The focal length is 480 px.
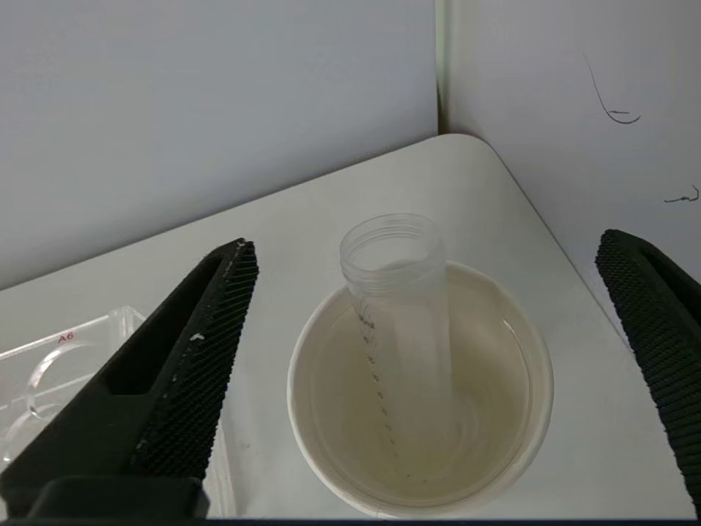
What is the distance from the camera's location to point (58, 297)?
29.8 cm

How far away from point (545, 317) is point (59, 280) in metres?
0.29

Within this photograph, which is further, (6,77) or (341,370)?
(6,77)

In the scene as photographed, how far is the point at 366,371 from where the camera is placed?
15.5 cm

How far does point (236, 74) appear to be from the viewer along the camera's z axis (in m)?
0.26

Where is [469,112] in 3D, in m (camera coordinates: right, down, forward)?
(0.078, -0.097, 0.303)

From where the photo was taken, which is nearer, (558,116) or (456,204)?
(558,116)

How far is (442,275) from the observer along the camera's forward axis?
0.495 ft

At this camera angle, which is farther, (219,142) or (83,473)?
(219,142)

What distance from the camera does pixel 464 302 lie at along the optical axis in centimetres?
15.0

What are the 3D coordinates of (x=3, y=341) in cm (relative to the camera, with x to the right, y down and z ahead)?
(-19.8, 4.5, 28.8)

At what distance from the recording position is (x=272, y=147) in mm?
302

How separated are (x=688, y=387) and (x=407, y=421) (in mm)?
83

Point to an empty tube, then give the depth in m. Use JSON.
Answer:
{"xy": [399, 321], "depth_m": 0.145}

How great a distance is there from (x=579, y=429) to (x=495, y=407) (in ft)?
0.30

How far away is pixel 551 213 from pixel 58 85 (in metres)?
0.25

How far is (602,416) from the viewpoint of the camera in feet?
0.67

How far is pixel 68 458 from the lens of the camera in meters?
0.07
